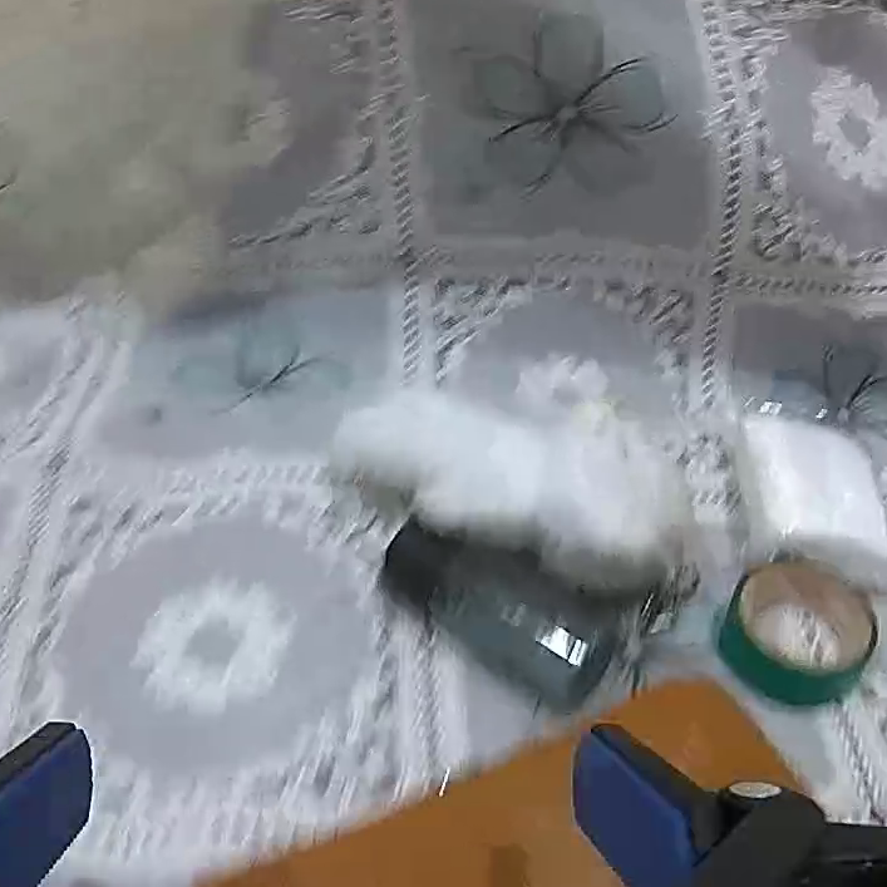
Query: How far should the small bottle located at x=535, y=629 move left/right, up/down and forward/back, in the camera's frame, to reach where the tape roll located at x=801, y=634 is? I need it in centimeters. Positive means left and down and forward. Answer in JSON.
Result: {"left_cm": -8.0, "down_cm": 0.4, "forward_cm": 0.0}
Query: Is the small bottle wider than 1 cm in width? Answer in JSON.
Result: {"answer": true}
